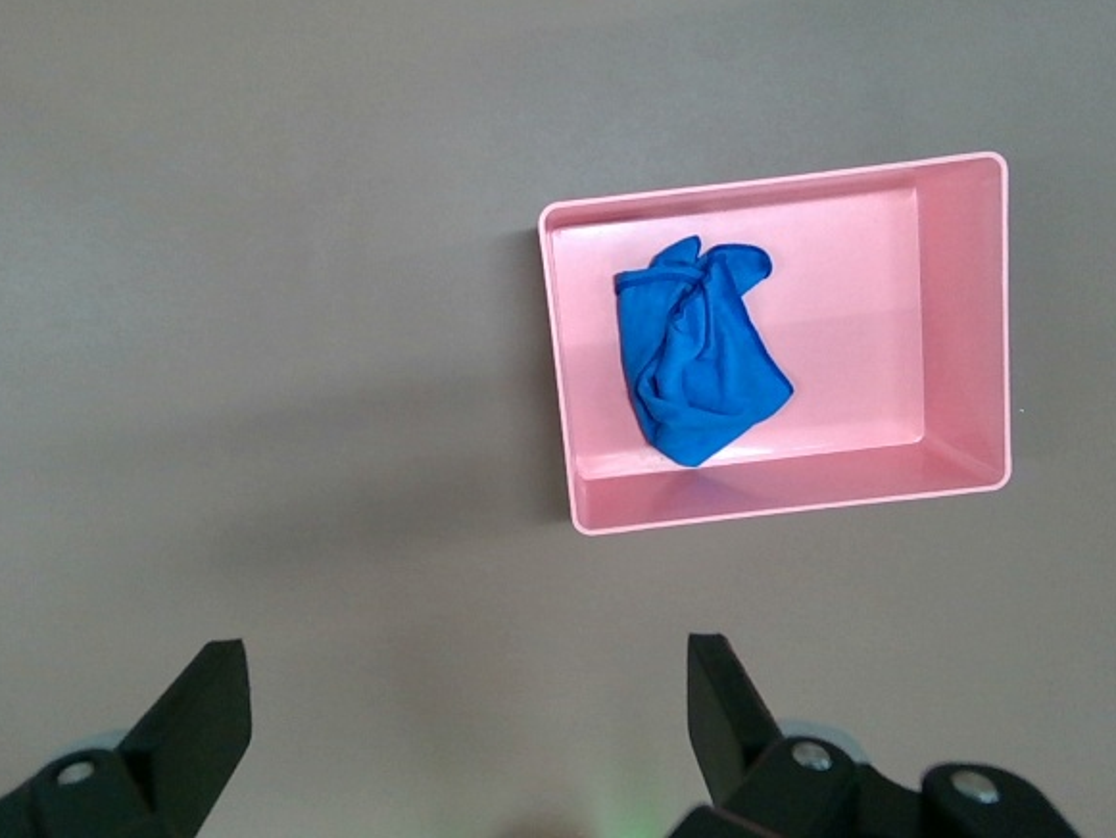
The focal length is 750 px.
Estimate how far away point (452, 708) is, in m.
0.68
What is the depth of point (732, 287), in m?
0.60
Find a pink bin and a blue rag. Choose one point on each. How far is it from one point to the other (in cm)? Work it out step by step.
Pink bin: at (882, 308), depth ≈ 61.4 cm
Blue rag: at (702, 375), depth ≈ 59.7 cm
Gap in the image plane ≈ 16.5 cm
Depth gap = 61.4 − 59.7 = 1.7 cm
Distance = √(gap in the image plane² + depth gap²) = √(16.5² + 1.7²) = 16.6 cm
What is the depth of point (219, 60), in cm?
59.3
